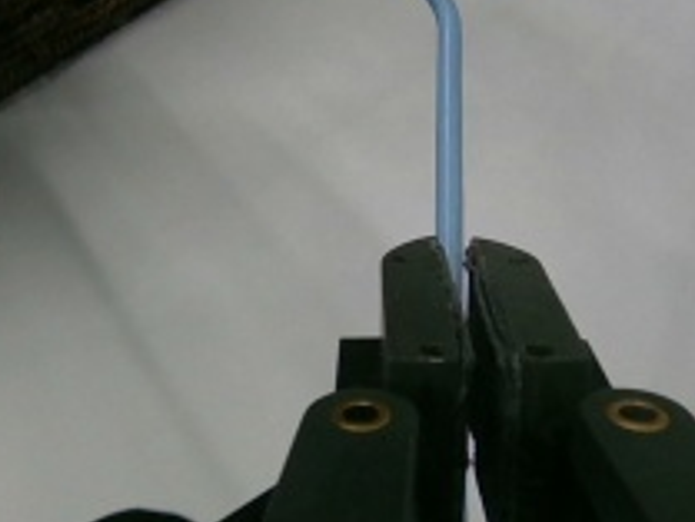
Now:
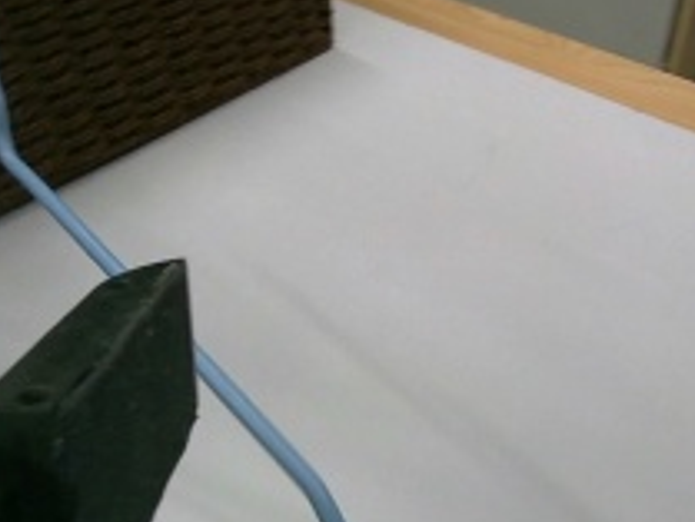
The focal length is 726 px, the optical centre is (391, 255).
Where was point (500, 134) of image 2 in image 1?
out of view
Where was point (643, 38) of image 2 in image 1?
out of view
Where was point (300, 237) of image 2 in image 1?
out of view
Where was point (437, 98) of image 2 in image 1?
out of view
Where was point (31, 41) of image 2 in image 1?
out of view
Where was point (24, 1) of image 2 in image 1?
out of view
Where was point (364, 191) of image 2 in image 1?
out of view
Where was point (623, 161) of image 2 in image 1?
out of view
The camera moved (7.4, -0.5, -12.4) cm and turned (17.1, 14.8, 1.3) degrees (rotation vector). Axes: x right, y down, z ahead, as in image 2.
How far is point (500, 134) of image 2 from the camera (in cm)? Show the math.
In image 1: out of view, so can't triangulate
Depth ≈ 45.1 cm
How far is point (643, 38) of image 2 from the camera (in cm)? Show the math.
In image 1: out of view, so can't triangulate
Depth ≈ 151.2 cm
